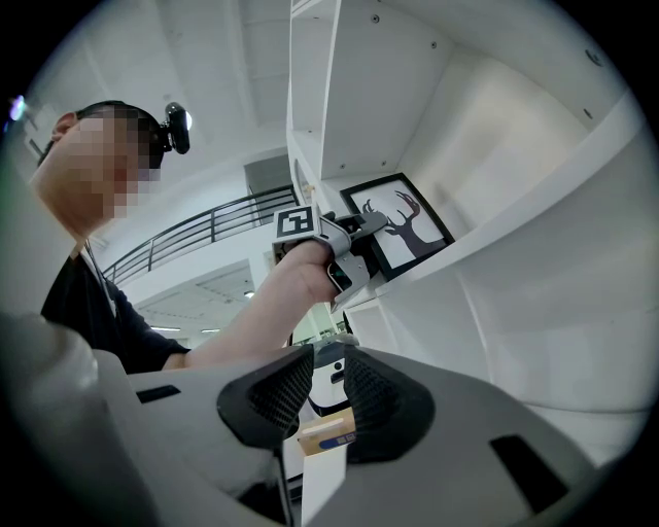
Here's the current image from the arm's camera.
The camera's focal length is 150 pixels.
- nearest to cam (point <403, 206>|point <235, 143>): point <403, 206>
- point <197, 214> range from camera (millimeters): 2313
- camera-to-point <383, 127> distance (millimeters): 270
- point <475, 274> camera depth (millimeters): 305
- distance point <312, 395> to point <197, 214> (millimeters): 3380
